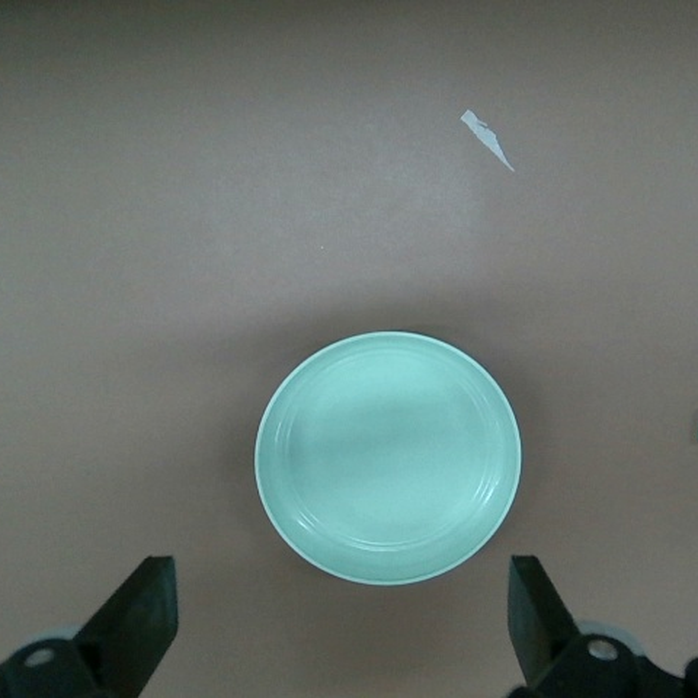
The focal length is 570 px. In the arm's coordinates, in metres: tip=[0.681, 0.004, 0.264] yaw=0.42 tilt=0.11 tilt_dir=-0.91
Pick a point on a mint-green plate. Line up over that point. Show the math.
Mint-green plate: pixel (390, 439)
Going straight down, the gripper lands at: (356, 368)
Offset right in the image ~ 0.024 m
Offset up in the image ~ -0.058 m
Image right, in the arm's axes = (cos(yaw), sin(yaw)) = (cos(0.42), sin(0.42)) = (0.913, 0.408)
Image up, in the arm's axes = (-sin(yaw), cos(yaw)) = (-0.408, 0.913)
Move = offset right * image right + offset up * image up = 0.024 * (0.913, 0.408) + (-0.058) * (-0.408, 0.913) = (0.046, -0.043) m
New position = tip + move = (0.681, 0.004) + (0.046, -0.043) = (0.727, -0.039) m
Distance to move = sqrt(0.046**2 + (-0.043)**2) = 0.063 m
Lined up to begin with (within 0.02 m)? 0.063 >= 0.02, so no
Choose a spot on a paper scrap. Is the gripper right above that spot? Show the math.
Paper scrap: pixel (470, 119)
Going straight down, the gripper lands at: (356, 368)
Offset right in the image ~ 0.087 m
Offset up in the image ~ 0.178 m
Image right, in the arm's axes = (cos(yaw), sin(yaw)) = (cos(0.42), sin(0.42)) = (0.913, 0.408)
Image up, in the arm's axes = (-sin(yaw), cos(yaw)) = (-0.408, 0.913)
Move = offset right * image right + offset up * image up = 0.087 * (0.913, 0.408) + 0.178 * (-0.408, 0.913) = (0.007, 0.198) m
New position = tip + move = (0.681, 0.004) + (0.007, 0.198) = (0.688, 0.202) m
Distance to move = sqrt(0.007**2 + 0.198**2) = 0.198 m
Lined up (within 0.02 m)? 0.198 >= 0.02, so no
